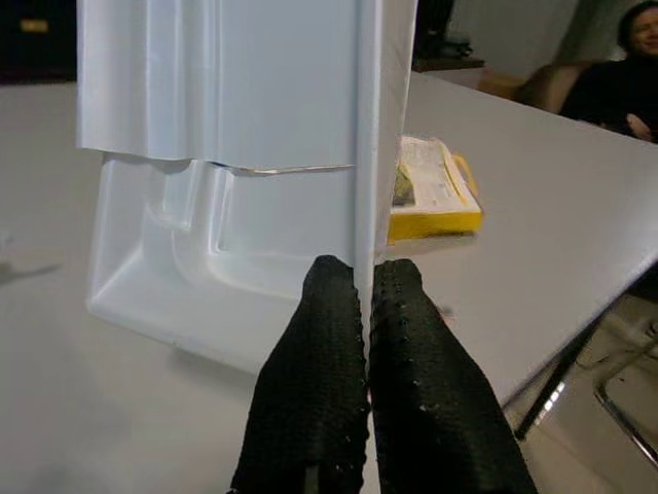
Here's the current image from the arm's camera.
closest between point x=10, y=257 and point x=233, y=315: point x=233, y=315
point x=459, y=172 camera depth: 369 mm
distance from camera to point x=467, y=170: 396 mm
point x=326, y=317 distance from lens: 71 mm
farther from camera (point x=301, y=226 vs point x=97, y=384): point x=97, y=384
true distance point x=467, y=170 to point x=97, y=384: 341 mm
